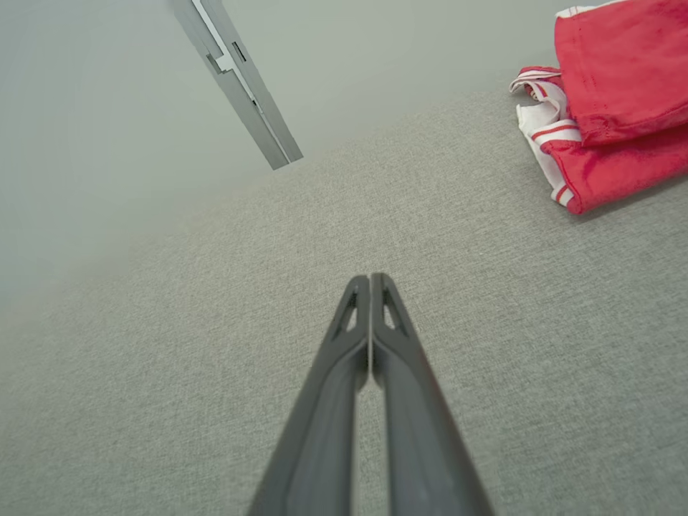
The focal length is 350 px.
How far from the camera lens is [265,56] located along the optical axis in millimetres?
656

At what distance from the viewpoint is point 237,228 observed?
1.181ft

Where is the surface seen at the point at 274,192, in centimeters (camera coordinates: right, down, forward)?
(-7.7, -7.3, 39.5)

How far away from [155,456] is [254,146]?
2.179ft

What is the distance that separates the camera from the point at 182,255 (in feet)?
1.204

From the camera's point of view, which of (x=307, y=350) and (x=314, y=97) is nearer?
(x=307, y=350)

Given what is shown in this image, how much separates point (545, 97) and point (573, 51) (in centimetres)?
4.4

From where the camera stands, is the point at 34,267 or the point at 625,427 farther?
the point at 34,267

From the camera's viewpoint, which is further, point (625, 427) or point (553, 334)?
point (553, 334)

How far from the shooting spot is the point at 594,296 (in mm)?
166

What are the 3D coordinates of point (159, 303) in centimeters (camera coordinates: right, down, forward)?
(-16.2, 4.0, 31.6)

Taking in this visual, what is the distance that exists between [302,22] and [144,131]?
0.386 m

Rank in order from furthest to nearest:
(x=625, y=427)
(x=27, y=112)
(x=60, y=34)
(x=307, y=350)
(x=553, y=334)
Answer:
(x=27, y=112) > (x=60, y=34) > (x=307, y=350) > (x=553, y=334) > (x=625, y=427)

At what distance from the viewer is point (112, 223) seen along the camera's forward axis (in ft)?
2.830

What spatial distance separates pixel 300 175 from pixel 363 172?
0.095 metres

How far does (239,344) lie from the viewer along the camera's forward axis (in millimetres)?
239

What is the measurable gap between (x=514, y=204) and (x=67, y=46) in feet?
2.651

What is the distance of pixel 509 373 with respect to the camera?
6.28 inches

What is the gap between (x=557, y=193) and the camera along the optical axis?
8.22 inches

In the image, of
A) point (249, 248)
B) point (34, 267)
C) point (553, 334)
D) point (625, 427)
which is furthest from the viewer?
point (34, 267)

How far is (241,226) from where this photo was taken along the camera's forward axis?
14.11 inches

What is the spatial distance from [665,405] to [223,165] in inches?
31.75

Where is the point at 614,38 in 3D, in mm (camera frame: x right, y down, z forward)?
(183, -149, 225)
